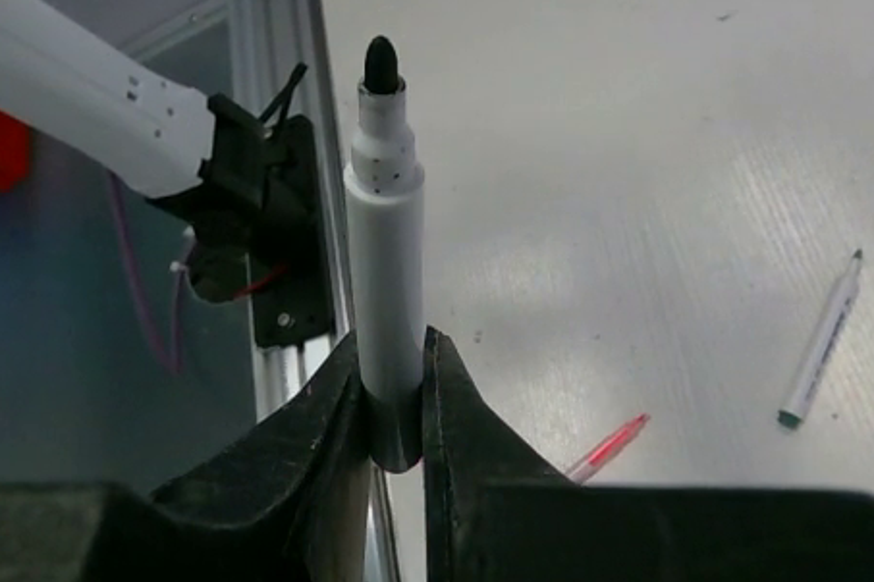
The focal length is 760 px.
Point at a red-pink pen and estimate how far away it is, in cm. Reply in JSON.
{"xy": [589, 465], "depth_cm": 46.8}
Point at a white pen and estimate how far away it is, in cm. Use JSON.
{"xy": [793, 411], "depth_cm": 42.3}
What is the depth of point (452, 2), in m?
0.643
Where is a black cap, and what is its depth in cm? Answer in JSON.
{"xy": [382, 79], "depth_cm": 8.8}
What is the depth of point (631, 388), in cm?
47.5
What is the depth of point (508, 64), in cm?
59.7
